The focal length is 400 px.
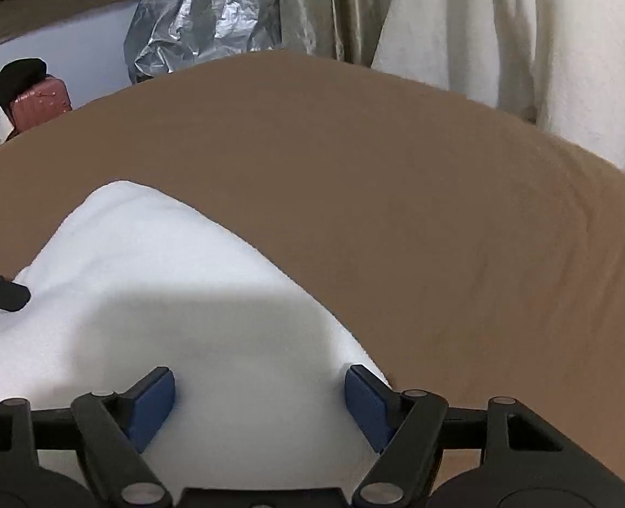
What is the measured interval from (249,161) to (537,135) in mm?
329

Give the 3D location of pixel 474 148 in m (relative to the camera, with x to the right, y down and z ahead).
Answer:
(0.163, -0.106, 0.369)

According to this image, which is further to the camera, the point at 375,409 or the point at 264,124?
the point at 264,124

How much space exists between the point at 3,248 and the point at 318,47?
1.093m

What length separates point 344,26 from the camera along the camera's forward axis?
1140 millimetres

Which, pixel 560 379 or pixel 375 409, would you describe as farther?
pixel 560 379

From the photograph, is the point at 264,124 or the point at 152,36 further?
the point at 152,36

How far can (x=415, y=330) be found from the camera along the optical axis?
0.204 meters

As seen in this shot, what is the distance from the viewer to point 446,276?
0.770 feet

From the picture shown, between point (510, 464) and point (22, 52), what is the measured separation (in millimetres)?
1147

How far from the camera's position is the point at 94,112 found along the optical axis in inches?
21.27

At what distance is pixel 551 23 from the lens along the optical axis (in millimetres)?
461

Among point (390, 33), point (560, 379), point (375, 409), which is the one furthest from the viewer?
point (390, 33)

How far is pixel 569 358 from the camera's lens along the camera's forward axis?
0.604ft

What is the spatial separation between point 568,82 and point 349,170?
437 mm

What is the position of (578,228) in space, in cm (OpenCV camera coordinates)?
(21.5, -2.5, 27.3)

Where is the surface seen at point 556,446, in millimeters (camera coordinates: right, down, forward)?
(53, 38, 66)

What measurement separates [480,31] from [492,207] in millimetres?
529

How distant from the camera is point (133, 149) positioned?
1.292ft

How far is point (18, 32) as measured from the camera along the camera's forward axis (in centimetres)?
69.1

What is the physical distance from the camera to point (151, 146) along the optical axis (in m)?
0.394

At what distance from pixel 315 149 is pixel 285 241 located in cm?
13.8

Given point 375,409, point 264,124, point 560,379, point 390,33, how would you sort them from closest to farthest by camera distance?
point 375,409 < point 560,379 < point 264,124 < point 390,33
